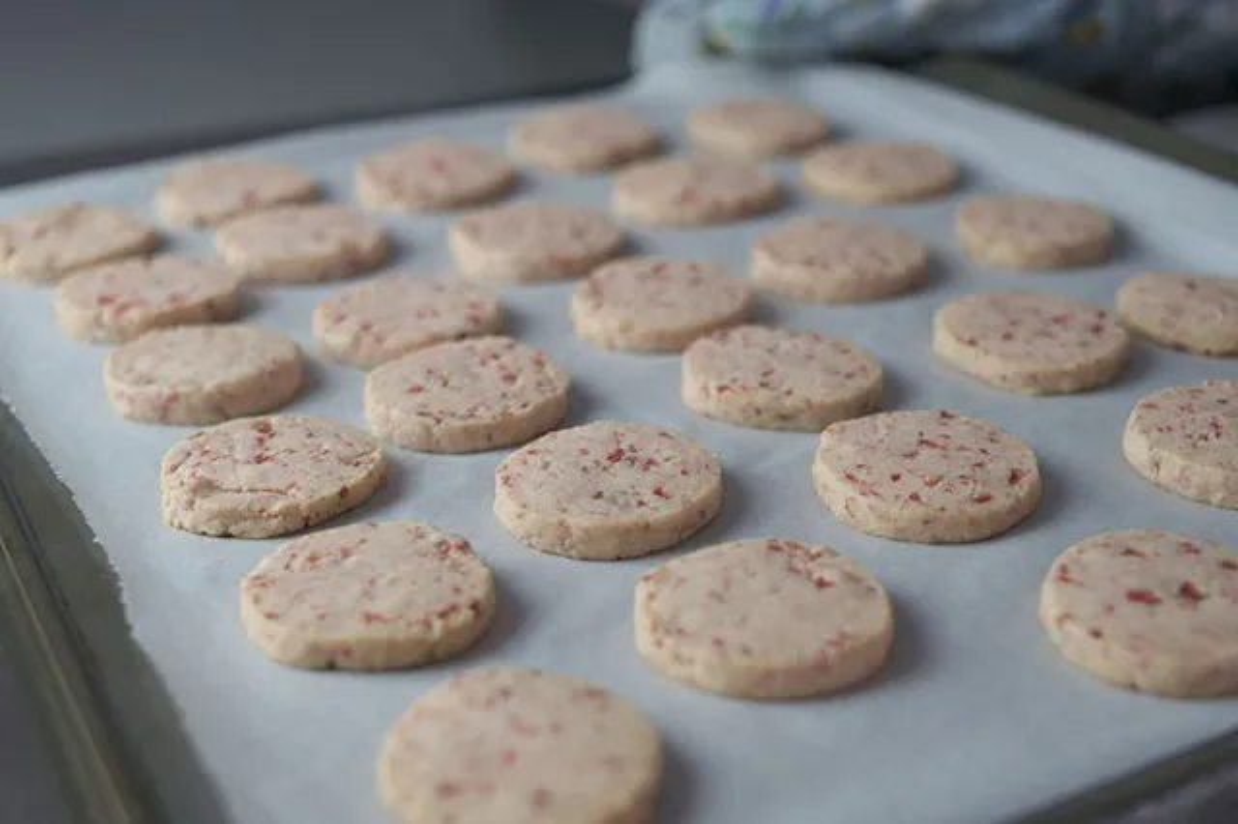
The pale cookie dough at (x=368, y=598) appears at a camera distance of 45.2 cm.
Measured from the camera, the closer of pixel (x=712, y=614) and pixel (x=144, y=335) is pixel (x=712, y=614).
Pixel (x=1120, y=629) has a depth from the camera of 44.0 cm.
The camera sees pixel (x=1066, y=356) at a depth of 54.6 cm.
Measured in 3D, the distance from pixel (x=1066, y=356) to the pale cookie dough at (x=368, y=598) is 18.6 cm.
